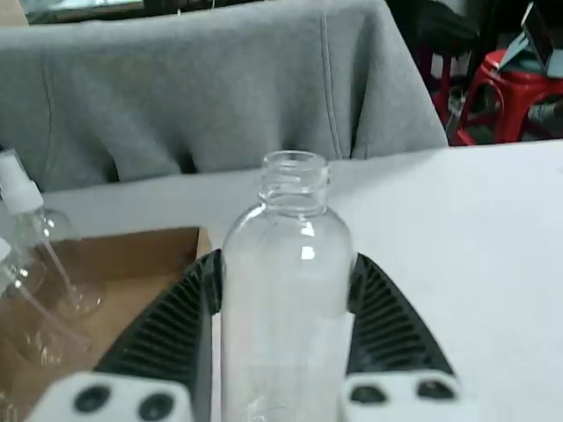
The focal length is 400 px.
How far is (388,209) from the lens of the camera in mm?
463

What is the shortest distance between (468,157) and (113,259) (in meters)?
0.451

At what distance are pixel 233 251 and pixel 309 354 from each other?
1.63 inches

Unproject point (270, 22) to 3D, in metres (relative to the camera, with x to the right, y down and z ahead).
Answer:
(-0.018, -0.189, 0.397)

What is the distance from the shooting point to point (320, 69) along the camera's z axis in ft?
1.389

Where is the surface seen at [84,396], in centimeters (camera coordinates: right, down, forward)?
(-3.7, 3.3, 7.1)

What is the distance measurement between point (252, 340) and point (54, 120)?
1.367ft

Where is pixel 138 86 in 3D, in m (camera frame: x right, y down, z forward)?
(-0.156, -0.130, 0.414)

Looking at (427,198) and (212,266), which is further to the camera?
(427,198)

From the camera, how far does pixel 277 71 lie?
415mm

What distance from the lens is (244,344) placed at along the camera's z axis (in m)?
0.130

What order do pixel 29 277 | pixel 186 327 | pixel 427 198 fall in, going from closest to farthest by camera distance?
pixel 186 327
pixel 29 277
pixel 427 198

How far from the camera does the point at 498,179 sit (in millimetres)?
496

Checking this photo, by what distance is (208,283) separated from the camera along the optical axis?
0.123 m

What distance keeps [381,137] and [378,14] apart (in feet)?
0.497

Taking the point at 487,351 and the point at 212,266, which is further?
the point at 487,351

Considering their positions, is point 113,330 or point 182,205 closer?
point 113,330

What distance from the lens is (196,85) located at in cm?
41.6

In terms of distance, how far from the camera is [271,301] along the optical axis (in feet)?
0.399

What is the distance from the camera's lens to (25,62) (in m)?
0.389

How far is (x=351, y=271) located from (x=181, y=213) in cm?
37.8

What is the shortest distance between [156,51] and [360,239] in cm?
28.3

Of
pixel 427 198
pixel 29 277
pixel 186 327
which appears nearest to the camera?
pixel 186 327
